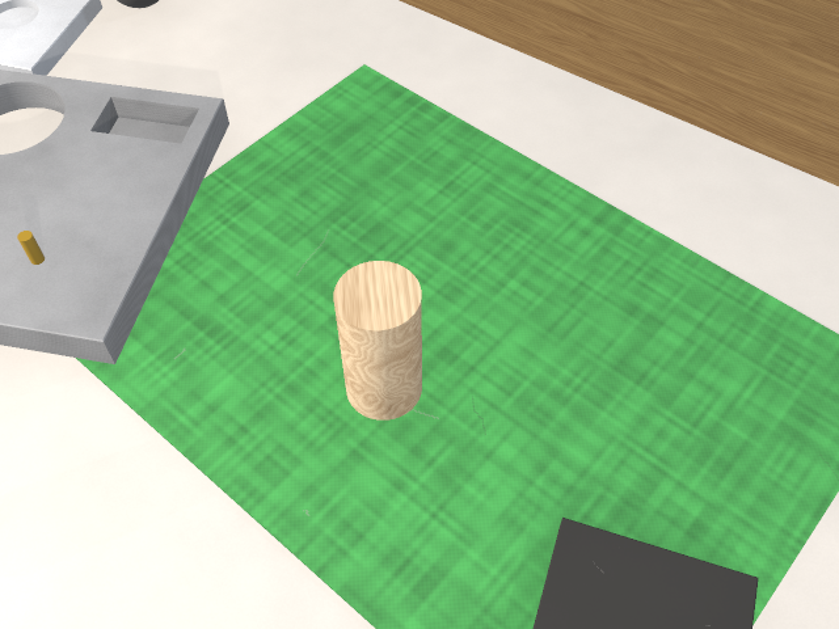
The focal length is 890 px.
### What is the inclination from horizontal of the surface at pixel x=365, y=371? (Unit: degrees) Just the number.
90

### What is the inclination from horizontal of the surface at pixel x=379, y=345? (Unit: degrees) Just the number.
90

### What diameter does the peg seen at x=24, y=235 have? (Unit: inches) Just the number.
0.2

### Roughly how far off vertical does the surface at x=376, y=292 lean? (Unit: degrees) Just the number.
90

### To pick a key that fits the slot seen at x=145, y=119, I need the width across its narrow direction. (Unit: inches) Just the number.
0.9

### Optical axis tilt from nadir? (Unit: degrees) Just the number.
36

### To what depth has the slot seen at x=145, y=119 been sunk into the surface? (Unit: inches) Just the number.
0.5

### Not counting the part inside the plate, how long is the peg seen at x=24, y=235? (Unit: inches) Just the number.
0.6

